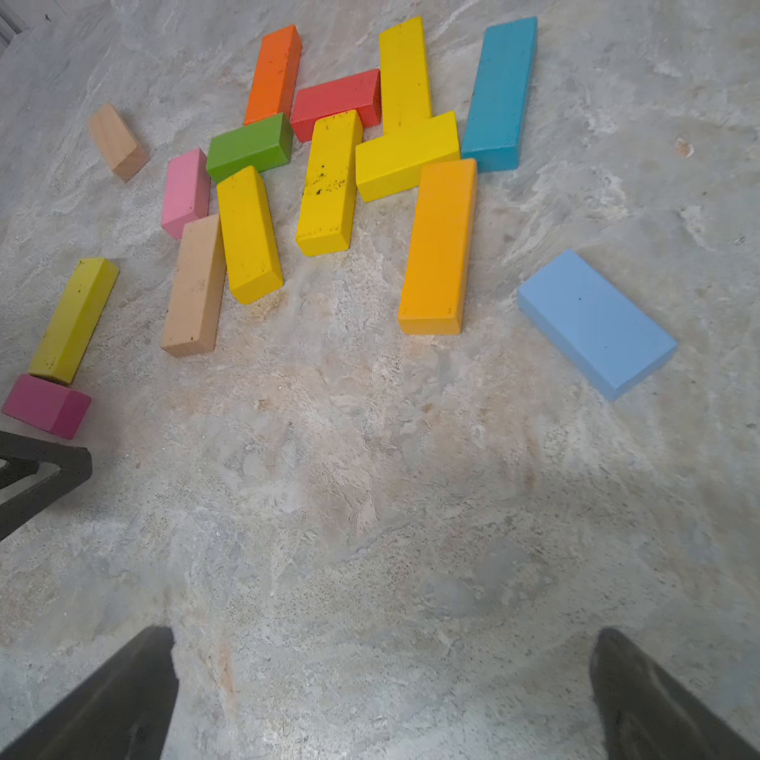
the light blue block maximum length - 6.2 cm
